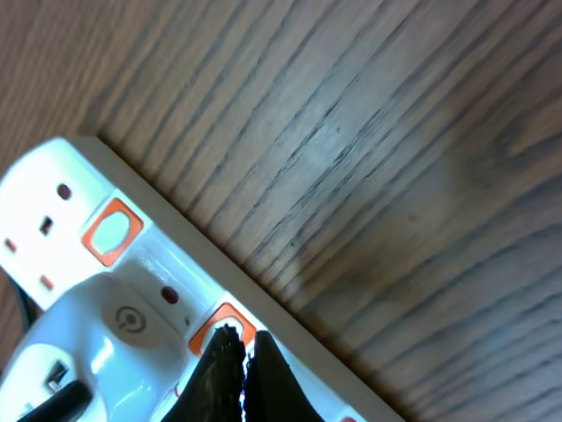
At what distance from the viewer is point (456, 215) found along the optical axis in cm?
12.0

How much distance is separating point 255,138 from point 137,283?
0.208 ft

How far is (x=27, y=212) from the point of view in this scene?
138 mm

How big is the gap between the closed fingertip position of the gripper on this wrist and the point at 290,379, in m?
0.028

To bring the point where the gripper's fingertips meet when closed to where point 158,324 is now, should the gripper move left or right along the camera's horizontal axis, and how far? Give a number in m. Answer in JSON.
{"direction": "left", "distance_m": 0.030}

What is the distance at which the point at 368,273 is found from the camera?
132mm

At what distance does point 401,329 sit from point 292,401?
8.3cm

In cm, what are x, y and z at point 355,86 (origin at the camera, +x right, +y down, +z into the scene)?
(2.3, -3.8, 11.9)

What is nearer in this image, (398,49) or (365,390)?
(398,49)

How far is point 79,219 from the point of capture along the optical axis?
13.1 centimetres

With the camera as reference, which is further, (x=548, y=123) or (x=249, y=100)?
(x=249, y=100)

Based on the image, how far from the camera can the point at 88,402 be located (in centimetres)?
10.0

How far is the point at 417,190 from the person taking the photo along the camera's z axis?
0.398 ft

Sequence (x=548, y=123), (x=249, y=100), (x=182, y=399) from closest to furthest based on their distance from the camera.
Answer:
(x=182, y=399) → (x=548, y=123) → (x=249, y=100)

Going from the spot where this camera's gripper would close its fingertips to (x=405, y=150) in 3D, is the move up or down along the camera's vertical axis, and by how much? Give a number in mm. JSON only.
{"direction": "up", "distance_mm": 53}

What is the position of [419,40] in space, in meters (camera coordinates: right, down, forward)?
(0.040, -0.049, 0.111)

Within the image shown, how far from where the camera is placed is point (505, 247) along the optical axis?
11.8cm

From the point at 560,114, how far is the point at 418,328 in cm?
7.6

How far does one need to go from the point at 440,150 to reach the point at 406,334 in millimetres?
62

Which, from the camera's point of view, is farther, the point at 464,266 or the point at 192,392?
the point at 464,266

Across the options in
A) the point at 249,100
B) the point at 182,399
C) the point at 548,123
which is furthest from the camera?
the point at 249,100

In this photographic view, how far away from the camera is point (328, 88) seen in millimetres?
121

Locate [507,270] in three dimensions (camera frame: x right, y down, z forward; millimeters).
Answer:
(68, 18, 120)

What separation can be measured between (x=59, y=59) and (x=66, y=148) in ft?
0.139

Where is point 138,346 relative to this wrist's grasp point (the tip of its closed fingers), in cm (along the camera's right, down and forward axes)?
(-3.3, 0.4, 1.0)

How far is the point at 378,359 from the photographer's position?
138 mm

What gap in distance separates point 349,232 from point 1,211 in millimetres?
135
